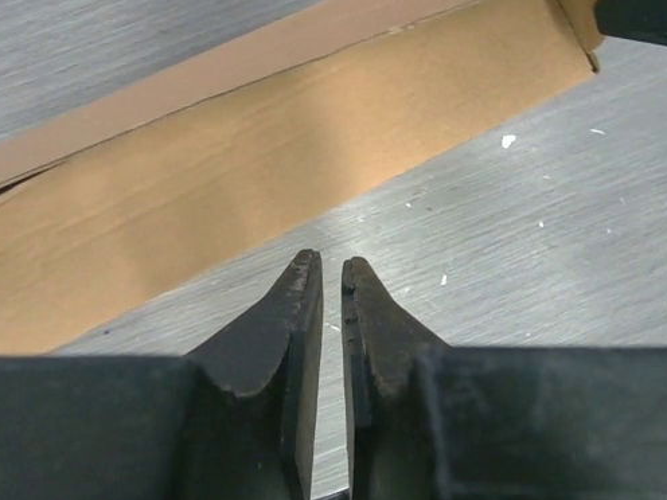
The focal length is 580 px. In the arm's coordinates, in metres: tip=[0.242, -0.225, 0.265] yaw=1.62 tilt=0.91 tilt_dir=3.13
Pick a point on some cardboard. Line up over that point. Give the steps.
Cardboard: pixel (39, 237)
Going straight down, the gripper lands at: (306, 235)
Error right in the image ≈ -0.104 m
Error up in the image ≈ 0.005 m
Image right, in the arm's axes = (cos(yaw), sin(yaw)) = (cos(1.62), sin(1.62)) = (-0.049, 0.999)
Image up, in the arm's axes = (-sin(yaw), cos(yaw)) = (-0.999, -0.049)
Move = error right × image right + error up × image up = -0.104 × (-0.049, 0.999) + 0.005 × (-0.999, -0.049) = (0.000, -0.104) m
New position = tip + move = (0.242, -0.225) + (0.000, -0.104) = (0.242, -0.329) m
Length of the move = √(0.000² + (-0.104)²) = 0.104 m
Lined up before the move (within 0.02 m)? 0.104 ≥ 0.02, so no
